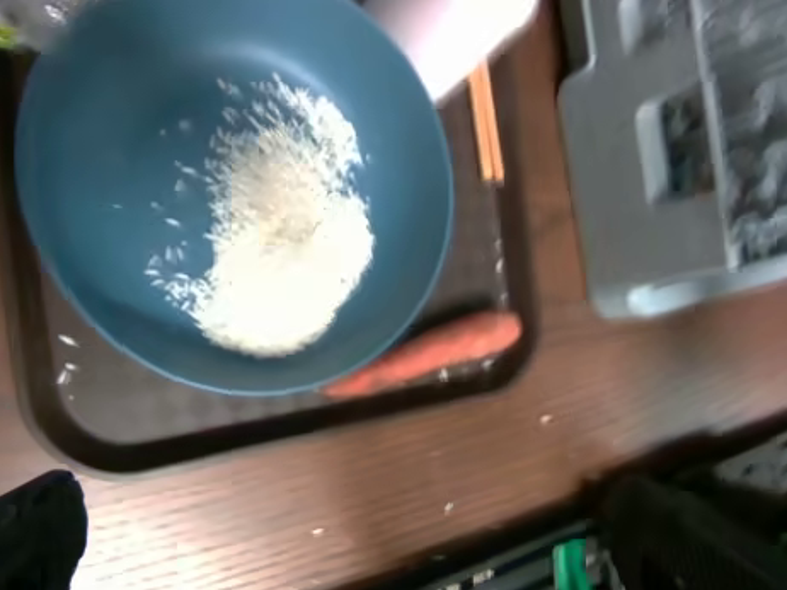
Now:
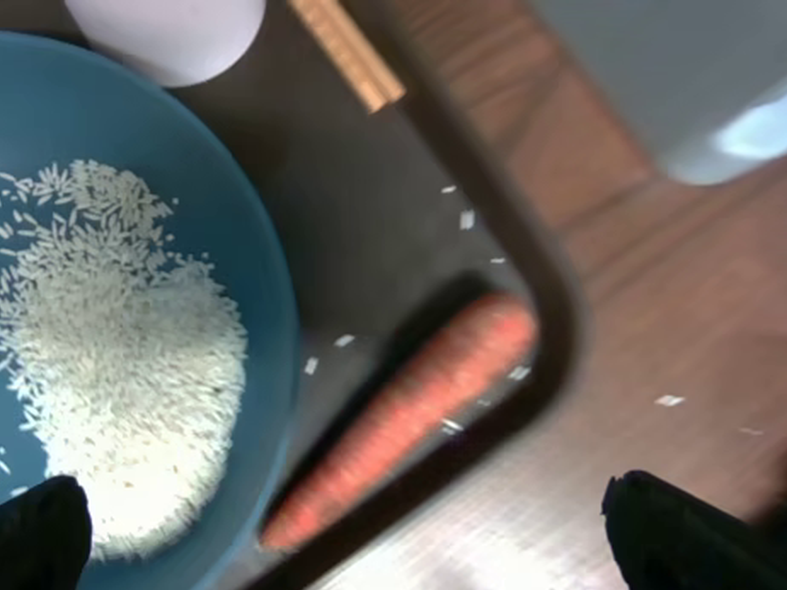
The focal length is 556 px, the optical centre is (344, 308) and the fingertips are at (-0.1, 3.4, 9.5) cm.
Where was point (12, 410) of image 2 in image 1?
[205, 220]
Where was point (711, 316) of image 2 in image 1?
[581, 383]
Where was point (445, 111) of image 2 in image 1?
[521, 201]
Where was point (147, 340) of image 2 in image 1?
[317, 227]
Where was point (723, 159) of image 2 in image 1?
[624, 304]
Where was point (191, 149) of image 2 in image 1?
[416, 142]
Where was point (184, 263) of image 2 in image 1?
[352, 195]
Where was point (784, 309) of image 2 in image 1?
[610, 397]
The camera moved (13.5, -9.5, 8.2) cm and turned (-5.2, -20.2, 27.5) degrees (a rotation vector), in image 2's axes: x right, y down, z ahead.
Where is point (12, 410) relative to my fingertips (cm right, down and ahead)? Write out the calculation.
In image 1: (205, 220)
Lens distortion: small
Corrected for the turn = (205, 220) rotated by (5.2, 20.2, -27.5) degrees = (360, 200)
Disparity in x = 360 − 12 = 348 px
Pixels from centre = 360 − 344 = 16 px
Depth = (focal length × move right − pixels from centre × move ahead) ÷ disparity = (556 × 13.5 − 16 × 8.2) ÷ 348 = (7506 − 131.2) ÷ 348 = 7374.8 ÷ 348 = 21.2 cm
Right of the camera = (x − centre x) × depth ÷ focal length = (12 − 344) × 21.2 ÷ 556 = -12.7 cm
Down from the camera = (y − centre y) × depth ÷ focal length = (410 − 308) × 21.2 ÷ 556 = 3.9 cm
From the fingertips = (right, down, depth) − fingertips = (-12.7, 3.9, 21.2) − (-0.1, 3.4, 9.5) = (-12.6, 0.5, 11.7) cm
If I closed now, would that point be between the fingertips? no
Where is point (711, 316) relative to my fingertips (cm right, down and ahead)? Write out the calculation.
In image 1: (581, 383)
Lens distortion: small
Corrected for the turn = (581, 383) rotated by (5.2, 20.2, -27.5) degrees = (858, 142)
Disparity in y = 142 − 316 = -174 px
Pixels from centre = 142 − 308 = -166 px
Depth = (focal length × move down − pixels from centre × move ahead) ÷ disparity = (556 × (-9.5) − (-166) × 8.2) ÷ (-174) = (-5282 − (-1361.2)) ÷ (-174) = -3920.8 ÷ (-174) = 22.5 cm
Right of the camera ≈ 15.0 cm
Down from the camera ≈ 0.3 cm
From the fingertips = (right, down, depth) − fingertips = (15.0, 0.3, 22.5) − (-0.1, 3.4, 9.5) = (15.1, -3.1, 13.0) cm
If I closed now, would that point be between the fingertips? no
